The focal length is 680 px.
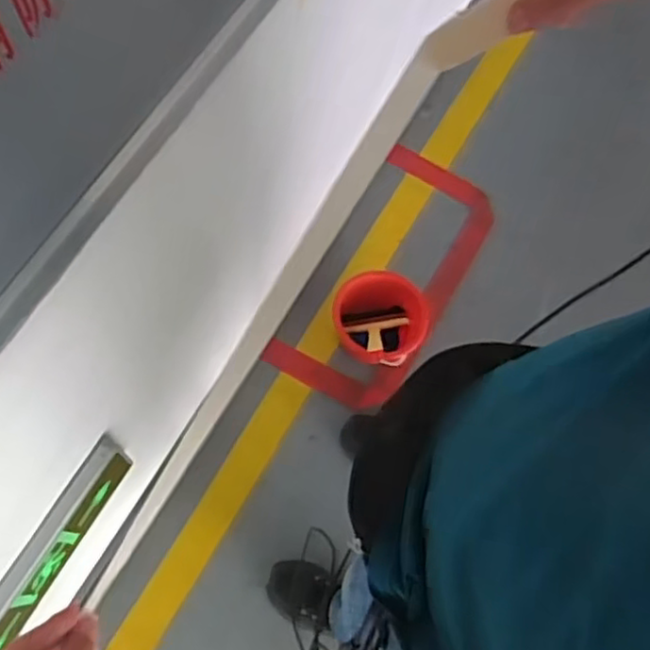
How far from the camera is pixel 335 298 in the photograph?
156.0 cm

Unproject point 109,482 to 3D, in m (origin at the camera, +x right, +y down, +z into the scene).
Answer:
(-0.297, 0.217, 0.908)

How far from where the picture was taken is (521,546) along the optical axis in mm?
362

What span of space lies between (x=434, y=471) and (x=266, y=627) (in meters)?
1.001

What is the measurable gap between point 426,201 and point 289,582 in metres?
1.053

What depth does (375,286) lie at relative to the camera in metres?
1.552

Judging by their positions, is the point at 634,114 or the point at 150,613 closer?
the point at 150,613

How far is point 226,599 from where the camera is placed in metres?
1.360

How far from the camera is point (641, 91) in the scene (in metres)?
1.683

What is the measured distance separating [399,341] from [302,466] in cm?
36.1

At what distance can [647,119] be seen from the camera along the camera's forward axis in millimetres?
1724

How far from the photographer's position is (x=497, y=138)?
179.2cm

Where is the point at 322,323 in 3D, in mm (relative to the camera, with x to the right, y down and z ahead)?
(-11, -2, 1594)

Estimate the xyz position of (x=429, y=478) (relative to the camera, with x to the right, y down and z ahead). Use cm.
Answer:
(7.8, 11.7, 52.0)

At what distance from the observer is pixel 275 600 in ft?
4.377

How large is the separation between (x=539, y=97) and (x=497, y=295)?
51.9 cm

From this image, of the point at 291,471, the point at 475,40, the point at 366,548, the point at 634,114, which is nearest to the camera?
the point at 475,40

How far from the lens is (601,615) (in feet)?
0.931

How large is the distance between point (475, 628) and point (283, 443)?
3.632ft

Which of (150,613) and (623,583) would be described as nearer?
(623,583)

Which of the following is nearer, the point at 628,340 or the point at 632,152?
the point at 628,340

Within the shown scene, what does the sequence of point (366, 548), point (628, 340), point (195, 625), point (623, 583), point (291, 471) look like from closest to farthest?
point (623, 583) → point (628, 340) → point (366, 548) → point (195, 625) → point (291, 471)

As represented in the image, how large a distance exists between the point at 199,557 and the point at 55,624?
3.536 ft
